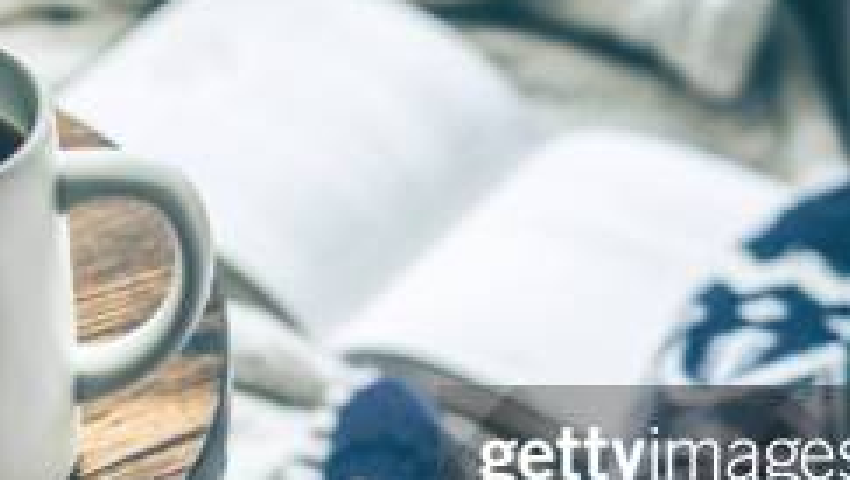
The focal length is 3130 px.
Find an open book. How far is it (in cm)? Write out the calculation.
Location: (414, 180)
Opposite edges: (106, 54), (680, 299)
Size in the image = √((680 - 106)² + (299 - 54)²) = 624 px
True size ≈ 20.9 cm
Distance = focal length × true size / size in the image = 3130 × 20.9 / 624 = 104.8 cm
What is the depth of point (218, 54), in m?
1.090
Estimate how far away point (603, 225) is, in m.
1.023
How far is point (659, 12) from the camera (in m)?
1.126
